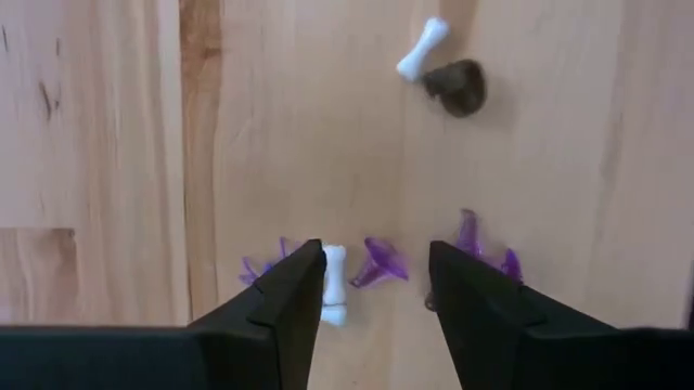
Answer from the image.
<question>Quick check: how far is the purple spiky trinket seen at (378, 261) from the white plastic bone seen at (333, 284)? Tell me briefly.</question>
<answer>Best guess: 22 mm.</answer>
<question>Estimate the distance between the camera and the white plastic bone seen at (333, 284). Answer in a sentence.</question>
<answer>That's 147 mm.</answer>
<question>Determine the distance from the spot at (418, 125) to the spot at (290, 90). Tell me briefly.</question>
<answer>Close to 53 mm.</answer>
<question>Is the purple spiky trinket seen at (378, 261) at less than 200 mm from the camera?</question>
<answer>Yes</answer>
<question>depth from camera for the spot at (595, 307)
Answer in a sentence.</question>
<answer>I'd say 161 mm.</answer>
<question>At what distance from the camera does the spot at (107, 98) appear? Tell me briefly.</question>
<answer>Estimated at 135 mm.</answer>
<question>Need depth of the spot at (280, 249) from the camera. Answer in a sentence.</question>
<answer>I'd say 147 mm.</answer>
